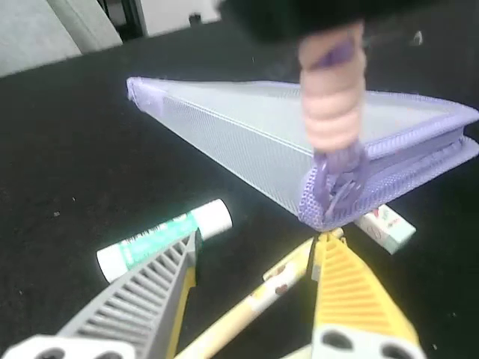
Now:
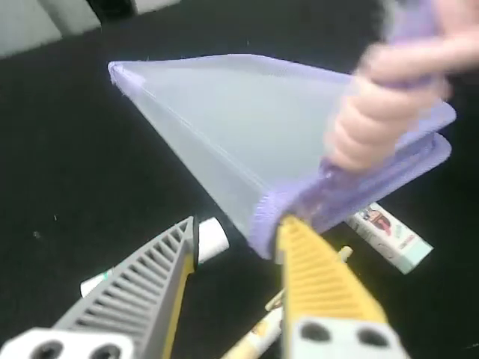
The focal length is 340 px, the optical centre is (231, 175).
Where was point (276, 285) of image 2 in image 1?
[273, 259]
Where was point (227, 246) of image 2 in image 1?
[230, 226]
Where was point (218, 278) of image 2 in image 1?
[221, 252]
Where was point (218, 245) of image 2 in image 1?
[222, 223]
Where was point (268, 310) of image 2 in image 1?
[265, 279]
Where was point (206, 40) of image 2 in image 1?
[215, 44]
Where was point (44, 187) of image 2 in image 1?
[63, 170]
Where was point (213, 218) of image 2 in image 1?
[219, 200]
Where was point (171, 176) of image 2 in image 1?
[180, 163]
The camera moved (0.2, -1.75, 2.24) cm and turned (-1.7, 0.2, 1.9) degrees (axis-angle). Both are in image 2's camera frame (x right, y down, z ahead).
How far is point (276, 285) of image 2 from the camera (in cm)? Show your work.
Same point in image 1: (273, 259)
Lens distortion: small
Corrected for the turn = (273, 259) rotated by (1.7, -0.2, -1.9) degrees = (274, 247)
Disparity in y = 247 - 285 = -38 px
Pixels from centre = 247 - 175 = 72 px
Depth = (focal length * move down - pixels from centre * move ahead) / disparity = (340 * (-1.75) - 72 * 2.24) / (-38) = (-595 - 161.28) / (-38) = -756.28 / (-38) = 19.9 cm
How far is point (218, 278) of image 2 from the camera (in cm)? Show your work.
Same point in image 1: (221, 252)
Lens distortion: small
Corrected for the turn = (221, 252) rotated by (1.7, -0.2, -1.9) degrees = (222, 242)
Disparity in y = 242 - 278 = -36 px
Pixels from centre = 242 - 175 = 67 px
Depth = (focal length * move down - pixels from centre * move ahead) / disparity = (340 * (-1.75) - 67 * 2.24) / (-36) = (-595 - 150.08) / (-36) = -745.08 / (-36) = 20.7 cm
